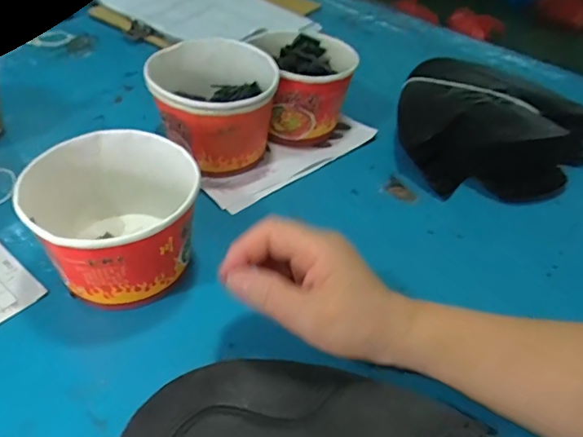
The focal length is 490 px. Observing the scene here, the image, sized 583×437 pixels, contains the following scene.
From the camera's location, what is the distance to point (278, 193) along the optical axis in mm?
478

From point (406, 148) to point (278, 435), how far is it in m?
0.32

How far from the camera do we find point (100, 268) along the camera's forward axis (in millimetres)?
321

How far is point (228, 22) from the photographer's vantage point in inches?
27.12

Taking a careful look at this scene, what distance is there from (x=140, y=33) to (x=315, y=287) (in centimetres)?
54.2

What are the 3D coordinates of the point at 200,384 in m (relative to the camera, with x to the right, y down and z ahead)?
(-0.056, 0.102, 0.304)

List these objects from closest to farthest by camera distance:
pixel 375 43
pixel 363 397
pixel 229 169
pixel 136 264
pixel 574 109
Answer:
pixel 363 397 → pixel 136 264 → pixel 229 169 → pixel 574 109 → pixel 375 43

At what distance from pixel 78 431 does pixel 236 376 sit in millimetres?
99

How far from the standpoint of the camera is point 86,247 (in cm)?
30.5

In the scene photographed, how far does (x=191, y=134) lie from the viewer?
1.458ft

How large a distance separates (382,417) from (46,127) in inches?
18.01

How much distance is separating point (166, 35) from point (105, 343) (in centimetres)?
47.2

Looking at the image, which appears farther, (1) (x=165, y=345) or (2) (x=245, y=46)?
(2) (x=245, y=46)

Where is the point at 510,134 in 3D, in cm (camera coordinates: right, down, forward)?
(21.6, -8.3, 48.8)

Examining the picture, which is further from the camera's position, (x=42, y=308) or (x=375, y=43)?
(x=375, y=43)

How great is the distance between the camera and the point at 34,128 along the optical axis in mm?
532

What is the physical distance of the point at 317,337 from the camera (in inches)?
11.49

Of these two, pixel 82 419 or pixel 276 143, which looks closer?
pixel 82 419

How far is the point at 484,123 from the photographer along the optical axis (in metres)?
0.50

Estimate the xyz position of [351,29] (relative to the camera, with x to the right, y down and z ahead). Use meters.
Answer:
(0.101, -0.315, 0.825)

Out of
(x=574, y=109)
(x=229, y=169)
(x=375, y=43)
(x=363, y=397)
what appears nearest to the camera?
(x=363, y=397)

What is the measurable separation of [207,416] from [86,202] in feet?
0.63

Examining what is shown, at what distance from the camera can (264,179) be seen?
1.591 feet
